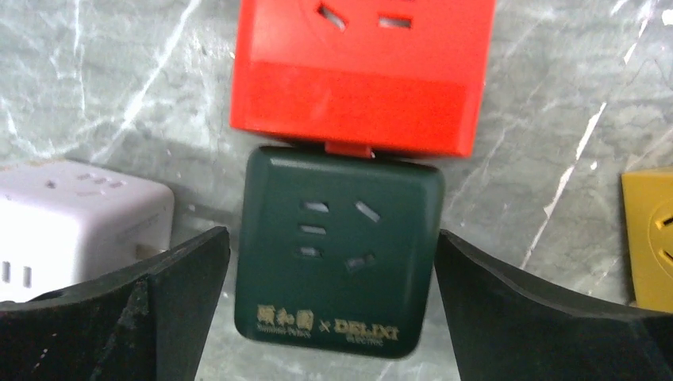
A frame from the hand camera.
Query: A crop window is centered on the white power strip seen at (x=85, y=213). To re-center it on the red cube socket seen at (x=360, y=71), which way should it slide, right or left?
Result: right
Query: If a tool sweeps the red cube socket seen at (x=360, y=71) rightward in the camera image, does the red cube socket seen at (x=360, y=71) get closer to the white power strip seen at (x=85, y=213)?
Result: no
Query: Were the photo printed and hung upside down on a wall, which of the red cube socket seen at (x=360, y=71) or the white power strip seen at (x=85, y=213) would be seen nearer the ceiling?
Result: the white power strip
